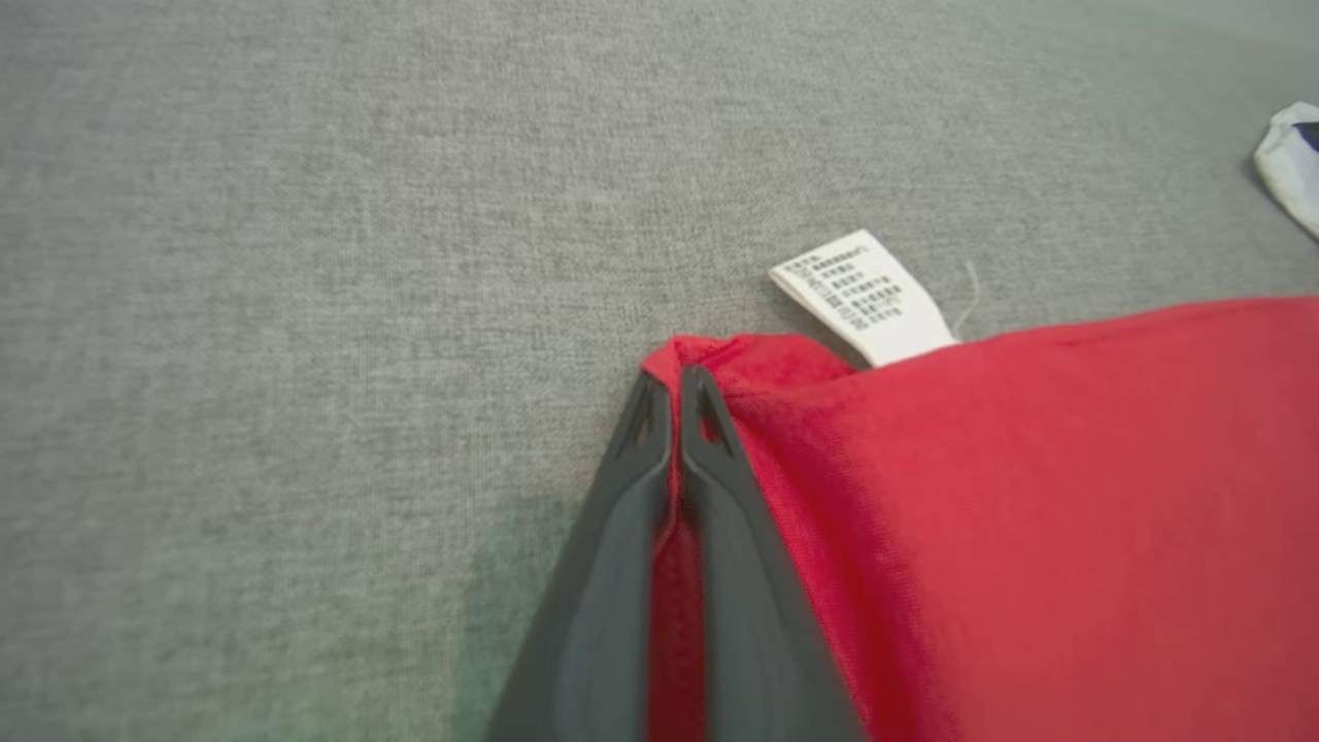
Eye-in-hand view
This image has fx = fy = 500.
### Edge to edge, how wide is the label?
30mm

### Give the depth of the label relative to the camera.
I'd estimate 102mm.

